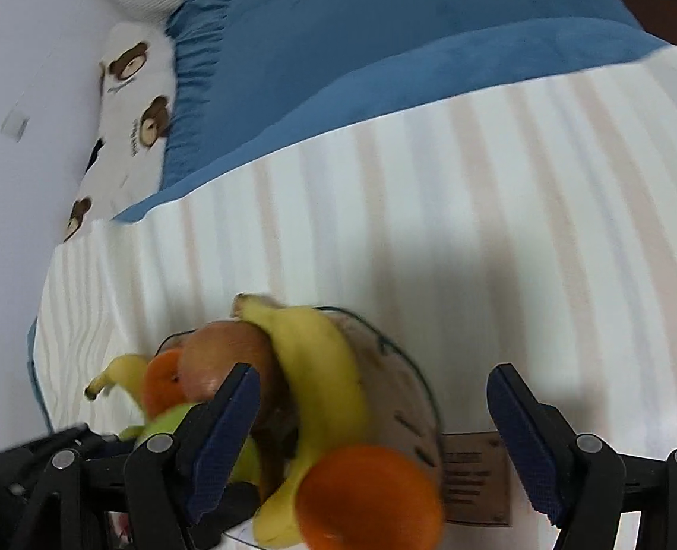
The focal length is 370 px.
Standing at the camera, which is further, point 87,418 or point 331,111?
point 87,418

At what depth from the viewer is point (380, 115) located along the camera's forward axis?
0.743 ft

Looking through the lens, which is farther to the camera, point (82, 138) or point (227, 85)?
point (82, 138)

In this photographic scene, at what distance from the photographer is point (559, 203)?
0.16 m

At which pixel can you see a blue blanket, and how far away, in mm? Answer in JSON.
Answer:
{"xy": [405, 23], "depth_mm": 634}

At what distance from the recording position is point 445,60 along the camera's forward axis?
218 mm

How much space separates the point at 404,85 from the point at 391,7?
0.65 meters

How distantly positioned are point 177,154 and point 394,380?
2.975 feet

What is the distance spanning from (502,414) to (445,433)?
7.5cm

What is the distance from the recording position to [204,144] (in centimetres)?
82.6

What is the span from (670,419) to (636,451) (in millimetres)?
20

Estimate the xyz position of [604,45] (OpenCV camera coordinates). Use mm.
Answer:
(179, -160, 165)

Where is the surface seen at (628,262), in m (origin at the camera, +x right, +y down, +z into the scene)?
(0.132, -0.006, 0.129)

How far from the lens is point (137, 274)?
0.31 metres

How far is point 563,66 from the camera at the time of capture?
17.7cm

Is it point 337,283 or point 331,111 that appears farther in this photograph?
point 331,111

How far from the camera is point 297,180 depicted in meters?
0.24

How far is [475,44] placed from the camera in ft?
0.69
